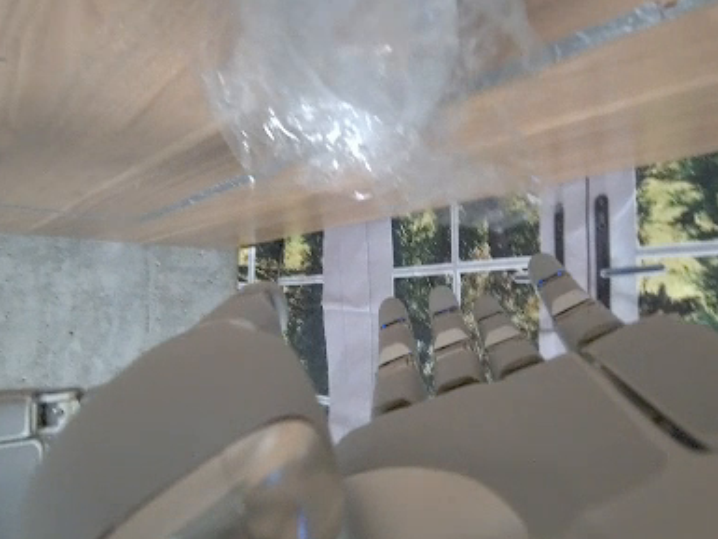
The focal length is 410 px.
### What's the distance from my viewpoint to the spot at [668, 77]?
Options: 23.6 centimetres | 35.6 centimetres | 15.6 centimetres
23.6 centimetres

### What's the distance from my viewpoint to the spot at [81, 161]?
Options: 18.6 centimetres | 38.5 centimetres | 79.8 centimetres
38.5 centimetres

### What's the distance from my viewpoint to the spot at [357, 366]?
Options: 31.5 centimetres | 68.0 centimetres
68.0 centimetres

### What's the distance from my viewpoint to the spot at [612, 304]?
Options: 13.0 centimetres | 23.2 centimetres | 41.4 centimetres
41.4 centimetres

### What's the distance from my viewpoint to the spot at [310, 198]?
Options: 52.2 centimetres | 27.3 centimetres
52.2 centimetres

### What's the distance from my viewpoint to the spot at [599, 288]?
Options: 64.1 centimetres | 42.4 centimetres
42.4 centimetres

